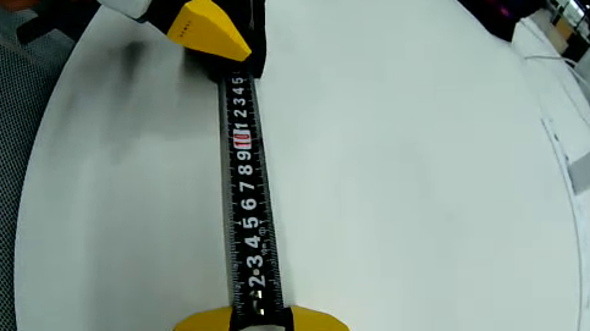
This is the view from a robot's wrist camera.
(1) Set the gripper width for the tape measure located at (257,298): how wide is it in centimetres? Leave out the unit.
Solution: 2.0
